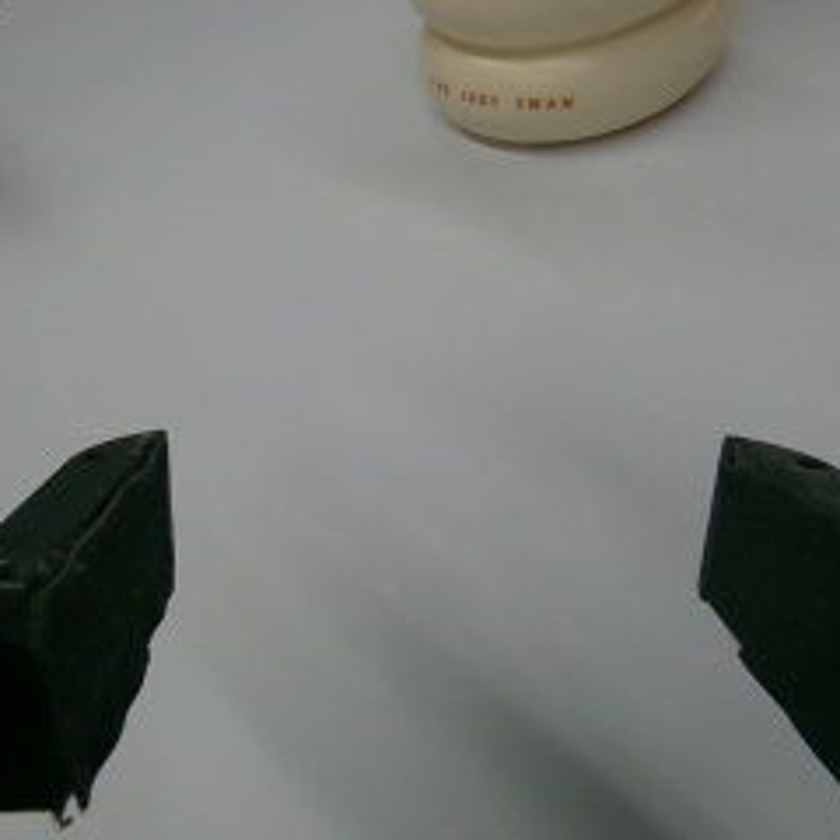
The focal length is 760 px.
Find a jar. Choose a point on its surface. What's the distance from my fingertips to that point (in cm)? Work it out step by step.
Where the fingertips would meet: pixel (422, 478), depth ~ 11.2 cm
Jar: pixel (575, 71), depth ~ 21.7 cm
Ahead = object depth - fingertip depth = 21.7 - 11.2 = 10.5 cm
Right of the fingertips ~ 5.3 cm
Down from the fingertips ~ -10.9 cm
Distance = sqrt(ahead**2 + right**2 + down**2) = sqrt(10.5**2 + 5.3**2 + (-10.9)**2) = 16.0 cm
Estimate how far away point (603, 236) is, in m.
0.208
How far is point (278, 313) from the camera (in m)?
0.228
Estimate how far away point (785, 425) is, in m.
0.159
